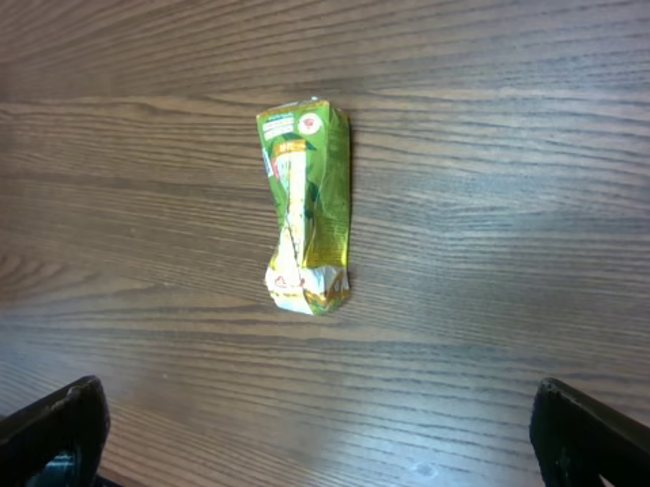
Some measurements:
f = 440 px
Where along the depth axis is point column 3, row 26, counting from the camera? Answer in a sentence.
The range from the camera to point column 3, row 26 is 44.6 centimeters.
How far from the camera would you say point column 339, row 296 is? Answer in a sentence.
The z-distance from the camera to point column 339, row 296 is 30.0 centimeters.
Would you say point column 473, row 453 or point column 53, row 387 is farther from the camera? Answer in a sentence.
Of point column 473, row 453 and point column 53, row 387, the more remote from the camera is point column 53, row 387.
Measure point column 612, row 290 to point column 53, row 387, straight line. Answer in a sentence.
Taking depth into account, point column 612, row 290 and point column 53, row 387 are 50.7 centimeters apart.
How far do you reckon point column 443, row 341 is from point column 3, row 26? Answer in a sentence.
The estimated distance from point column 3, row 26 to point column 443, row 341 is 52.9 centimeters.
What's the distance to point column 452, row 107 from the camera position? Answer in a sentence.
In this image, the depth of point column 452, row 107 is roughly 28.3 centimeters.
